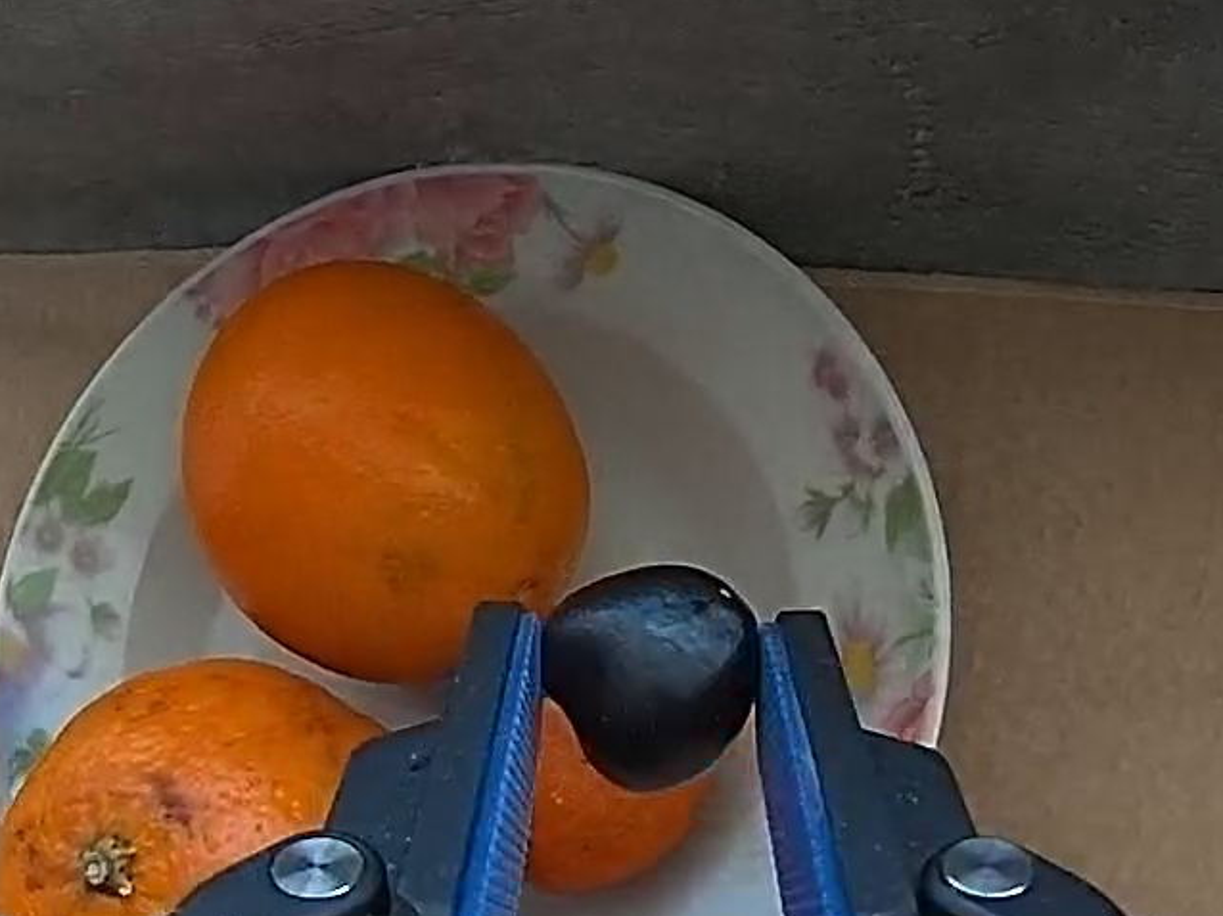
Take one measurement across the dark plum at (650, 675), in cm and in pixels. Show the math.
Real size ≈ 2.3 cm
Opposite edges: (650, 566), (650, 794)
Size in pixels = 794 − 566 = 228 px
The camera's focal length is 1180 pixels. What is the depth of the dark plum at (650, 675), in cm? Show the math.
Depth = focal length × real size / size in pixels = 1180 × 2.3 / 228 = 11.9 cm
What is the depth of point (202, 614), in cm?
21.7
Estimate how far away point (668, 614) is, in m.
0.113
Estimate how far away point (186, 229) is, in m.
0.247
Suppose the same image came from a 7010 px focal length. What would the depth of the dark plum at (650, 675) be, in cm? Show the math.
Depth = focal length × real size / size in pixels = 7010 × 2.3 / 228 = 70.7 cm
